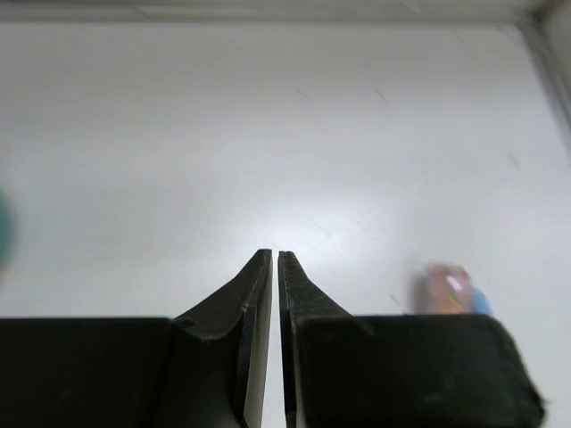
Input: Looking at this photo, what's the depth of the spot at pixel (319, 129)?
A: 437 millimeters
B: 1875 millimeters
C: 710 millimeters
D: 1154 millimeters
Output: A
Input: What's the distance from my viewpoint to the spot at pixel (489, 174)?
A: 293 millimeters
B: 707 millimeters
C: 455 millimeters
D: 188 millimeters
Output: C
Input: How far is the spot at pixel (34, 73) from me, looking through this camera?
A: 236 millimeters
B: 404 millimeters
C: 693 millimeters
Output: B
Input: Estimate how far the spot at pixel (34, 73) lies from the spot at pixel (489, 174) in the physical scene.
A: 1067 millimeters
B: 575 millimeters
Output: B
